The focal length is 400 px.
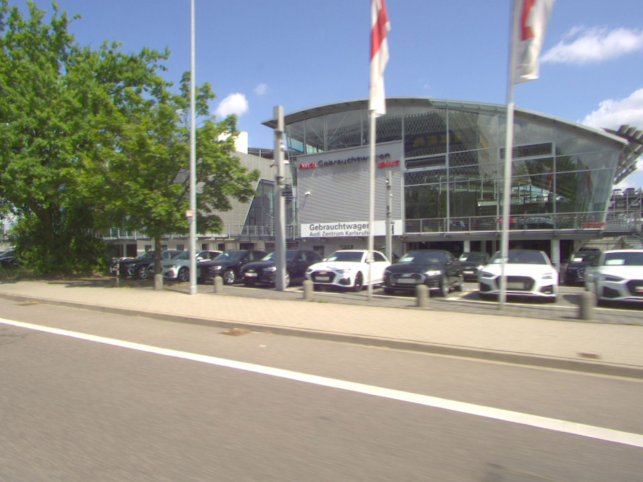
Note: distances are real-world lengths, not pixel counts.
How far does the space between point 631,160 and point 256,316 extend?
24.9 metres

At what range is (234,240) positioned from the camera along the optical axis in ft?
146

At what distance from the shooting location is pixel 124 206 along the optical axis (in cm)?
1260

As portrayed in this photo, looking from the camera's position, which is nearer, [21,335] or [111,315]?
[21,335]

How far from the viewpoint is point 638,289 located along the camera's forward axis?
30.1 ft

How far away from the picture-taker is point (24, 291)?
1272 centimetres

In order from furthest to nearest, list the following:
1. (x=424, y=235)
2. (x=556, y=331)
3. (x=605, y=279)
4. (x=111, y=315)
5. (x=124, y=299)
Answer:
(x=424, y=235) → (x=124, y=299) → (x=605, y=279) → (x=111, y=315) → (x=556, y=331)

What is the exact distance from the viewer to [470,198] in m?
60.2

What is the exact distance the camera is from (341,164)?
31.0 metres

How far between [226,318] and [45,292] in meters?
8.28

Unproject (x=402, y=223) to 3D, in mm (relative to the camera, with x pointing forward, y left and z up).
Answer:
(28706, -5663, 1183)

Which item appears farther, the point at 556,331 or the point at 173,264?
the point at 173,264

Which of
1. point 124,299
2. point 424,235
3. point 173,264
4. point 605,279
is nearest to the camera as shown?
point 605,279

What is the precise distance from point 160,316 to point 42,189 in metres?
10.7

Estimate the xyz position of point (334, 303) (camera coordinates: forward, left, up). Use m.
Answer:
(9.60, -0.29, -1.44)

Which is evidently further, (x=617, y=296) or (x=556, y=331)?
(x=617, y=296)

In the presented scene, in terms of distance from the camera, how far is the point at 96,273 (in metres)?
20.4

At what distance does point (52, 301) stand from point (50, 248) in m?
9.62

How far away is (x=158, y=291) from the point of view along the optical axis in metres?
12.2

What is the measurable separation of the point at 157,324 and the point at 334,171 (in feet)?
80.8

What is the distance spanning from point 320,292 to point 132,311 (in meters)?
5.81

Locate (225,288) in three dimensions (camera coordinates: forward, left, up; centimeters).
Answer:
(1404, 341, -161)

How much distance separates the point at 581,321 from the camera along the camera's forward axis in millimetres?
7463
